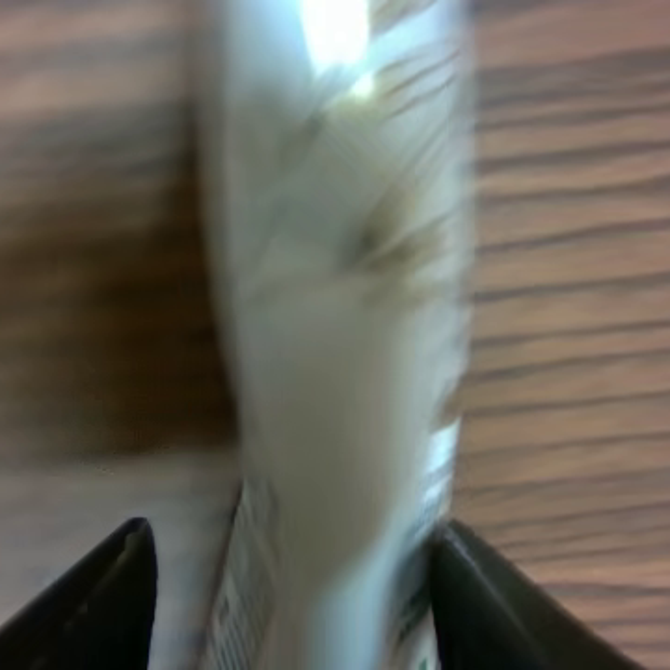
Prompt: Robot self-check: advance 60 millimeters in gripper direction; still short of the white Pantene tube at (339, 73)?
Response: no

